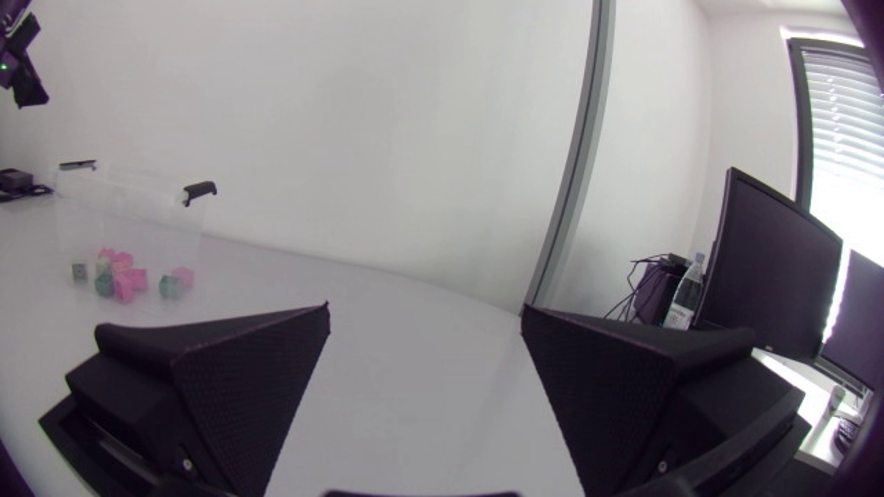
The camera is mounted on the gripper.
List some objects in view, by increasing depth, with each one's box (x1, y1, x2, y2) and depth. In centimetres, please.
- green cube: [159, 275, 182, 300]; 34.6 cm
- pink cube: [171, 266, 195, 289]; 38.6 cm
- clear plastic bottle: [663, 253, 704, 330]; 62.1 cm

